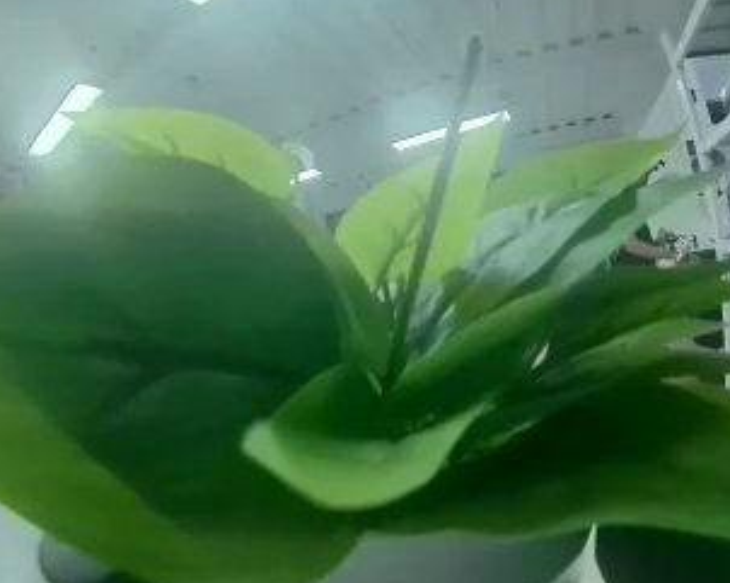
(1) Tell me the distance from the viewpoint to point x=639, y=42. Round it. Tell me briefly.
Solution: Measured from the camera, point x=639, y=42 is 220cm away.
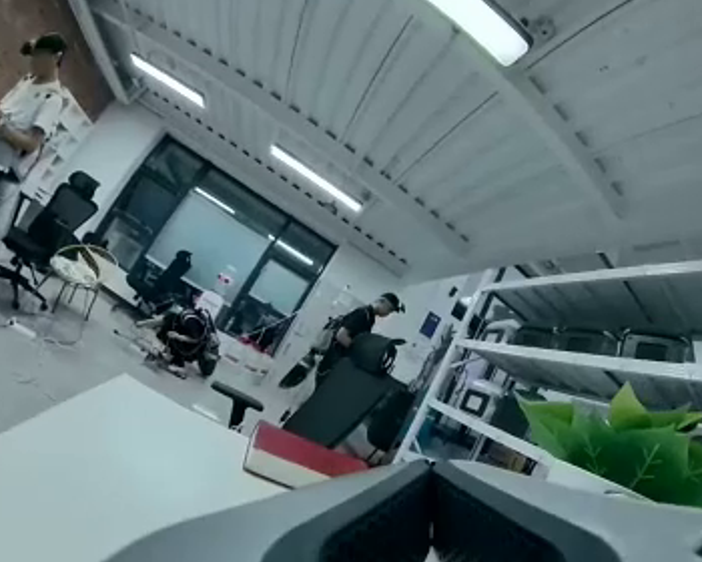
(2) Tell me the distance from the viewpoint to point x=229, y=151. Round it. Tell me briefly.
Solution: Measured from the camera, point x=229, y=151 is 434cm away.
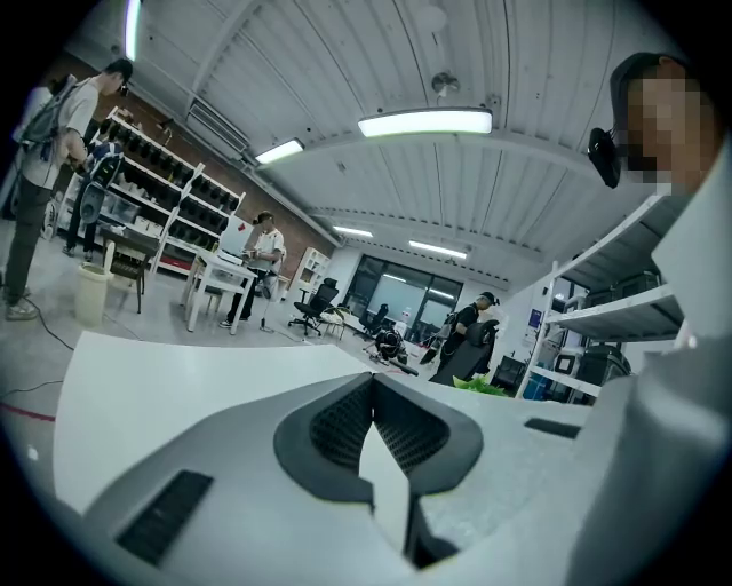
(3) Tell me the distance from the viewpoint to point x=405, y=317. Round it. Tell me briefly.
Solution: Measured from the camera, point x=405, y=317 is 440cm away.
